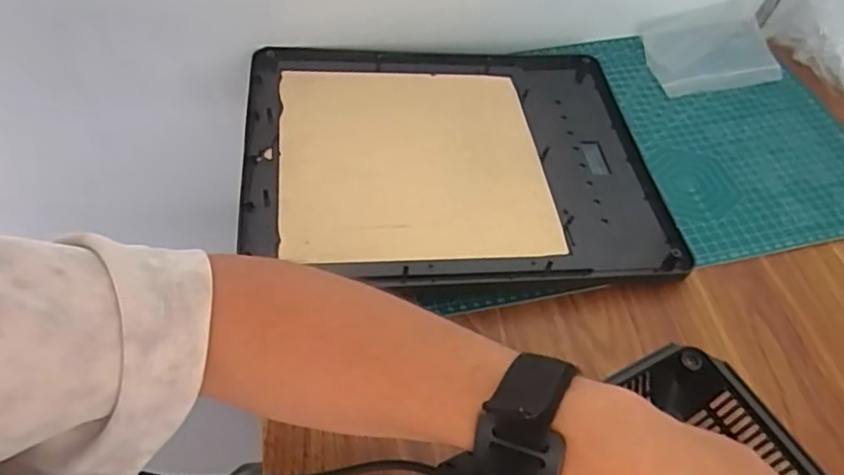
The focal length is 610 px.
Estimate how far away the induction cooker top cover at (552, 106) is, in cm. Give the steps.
Endpoints: (237, 246), (693, 257)
Actual size: about 39.8 cm
Size in pixels = sqrt((693 - 237)^2 + (257 - 246)^2) = 456 px
Depth = focal length * actual size / size in pixels = 610 * 39.8 / 456 = 53.2 cm
